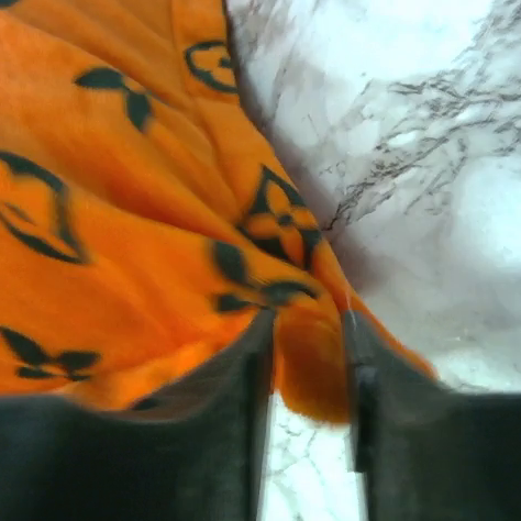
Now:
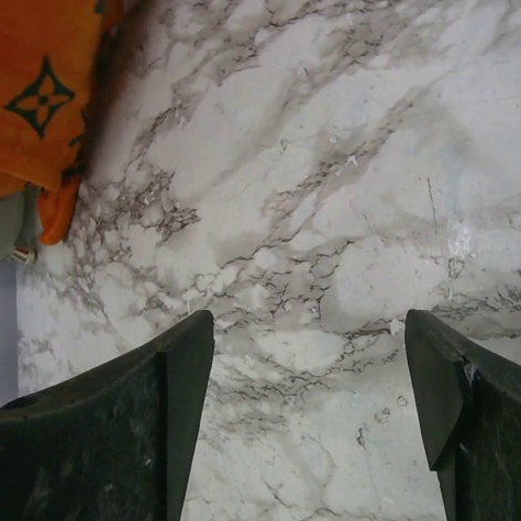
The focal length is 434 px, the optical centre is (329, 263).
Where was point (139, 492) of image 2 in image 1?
on the gripper
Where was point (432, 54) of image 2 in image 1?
[287, 29]
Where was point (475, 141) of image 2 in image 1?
[326, 73]
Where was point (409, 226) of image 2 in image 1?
[308, 156]
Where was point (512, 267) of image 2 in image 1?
[373, 147]
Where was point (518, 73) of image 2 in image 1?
[335, 14]
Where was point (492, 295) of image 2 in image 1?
[368, 174]
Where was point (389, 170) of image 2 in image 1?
[286, 124]
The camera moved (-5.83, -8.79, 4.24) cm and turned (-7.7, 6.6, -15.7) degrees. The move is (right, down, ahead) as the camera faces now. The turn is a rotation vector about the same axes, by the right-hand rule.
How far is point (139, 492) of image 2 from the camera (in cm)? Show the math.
Match in image 1: it moves with the camera, so can't triangulate
Depth by eye ≈ 8.9 cm
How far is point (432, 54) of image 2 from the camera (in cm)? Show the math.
Match in image 1: (287, 29)
Lens distortion: small
Without the rotation = (287, 29) rotated by (7.7, -6.6, 15.7) degrees = (311, -65)
Parallax in x = 311 − 432 = -121 px
Pixels from centre = 311 − 329 = -18 px
Depth = (focal length × move right − pixels from centre × move ahead) / parallax = (434 × (-5.83) − (-18) × 4.24) / (-121) = (-2530.22 − (-76.32)) / (-121) = -2453.9 / (-121) = 20.3 cm
